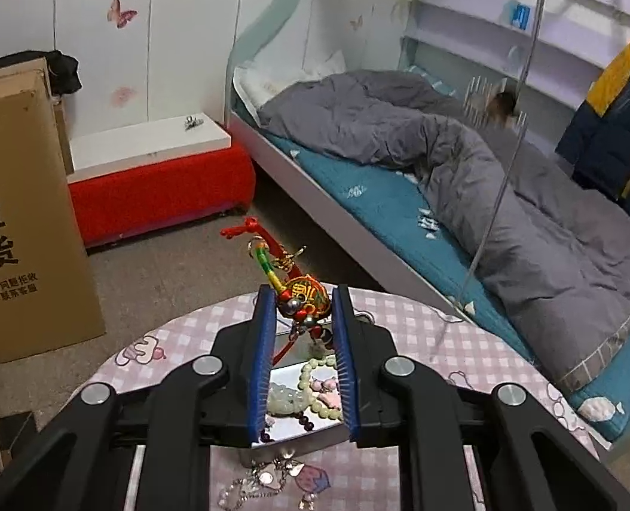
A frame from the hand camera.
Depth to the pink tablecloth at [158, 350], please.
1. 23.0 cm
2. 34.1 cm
2. 34.1 cm

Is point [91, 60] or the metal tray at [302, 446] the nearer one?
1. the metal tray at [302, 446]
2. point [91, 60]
1. the metal tray at [302, 446]

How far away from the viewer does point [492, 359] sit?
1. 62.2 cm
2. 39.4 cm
2. 39.4 cm

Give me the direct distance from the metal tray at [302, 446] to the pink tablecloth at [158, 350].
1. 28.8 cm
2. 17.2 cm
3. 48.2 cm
2. 17.2 cm

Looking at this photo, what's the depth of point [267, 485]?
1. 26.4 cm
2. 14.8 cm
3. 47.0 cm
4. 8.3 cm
1. 26.4 cm

